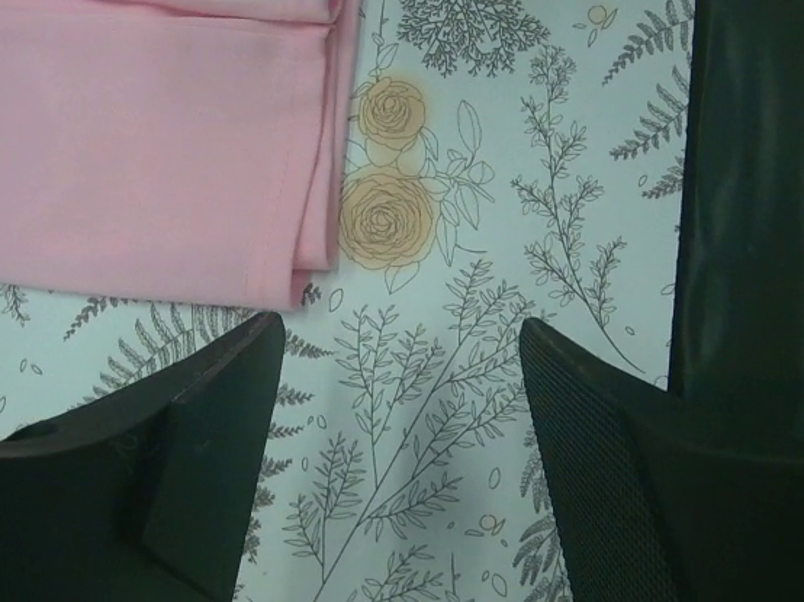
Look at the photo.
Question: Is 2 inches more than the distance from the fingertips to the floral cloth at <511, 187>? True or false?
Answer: False.

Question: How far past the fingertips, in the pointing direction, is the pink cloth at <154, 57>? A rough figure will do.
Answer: 5 inches or so.

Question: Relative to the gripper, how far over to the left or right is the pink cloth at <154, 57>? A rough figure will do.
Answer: Around 4 inches left.

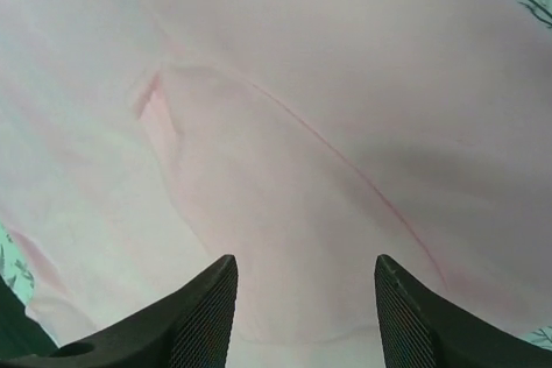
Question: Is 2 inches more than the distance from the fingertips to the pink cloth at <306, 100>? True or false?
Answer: False.

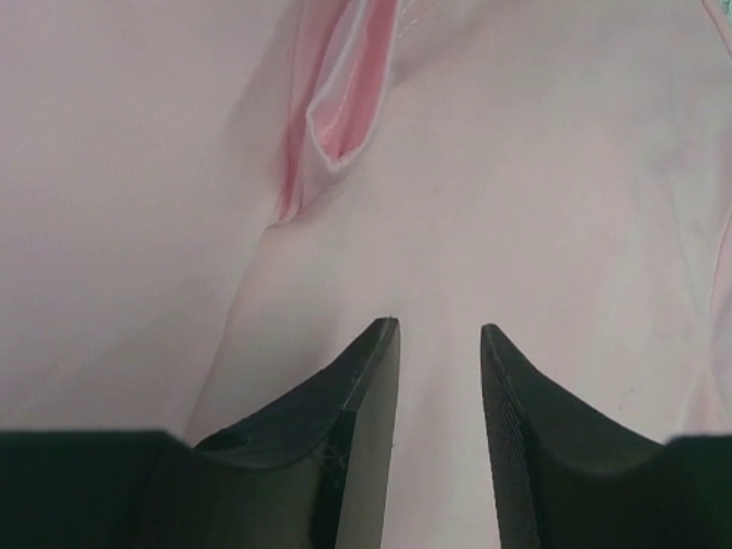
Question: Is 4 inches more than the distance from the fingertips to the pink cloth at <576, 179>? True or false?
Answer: False.

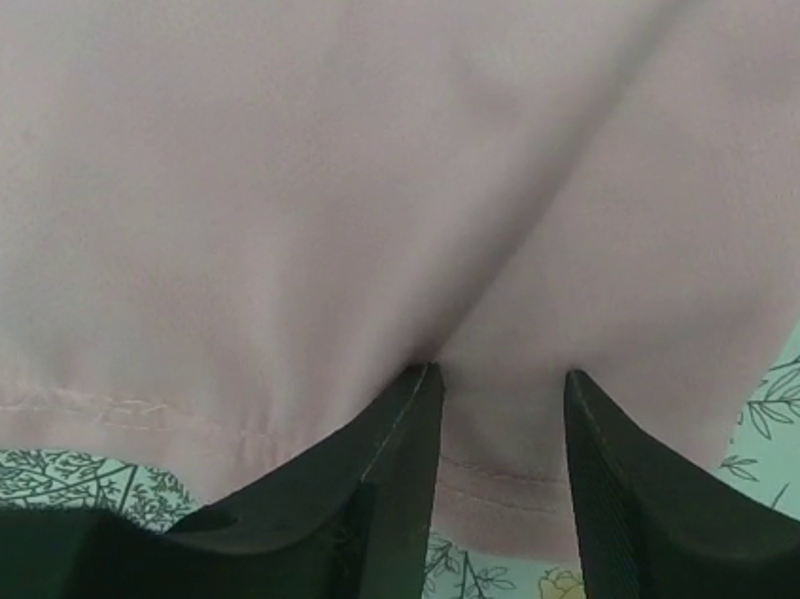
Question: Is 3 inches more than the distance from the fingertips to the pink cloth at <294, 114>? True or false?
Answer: True.

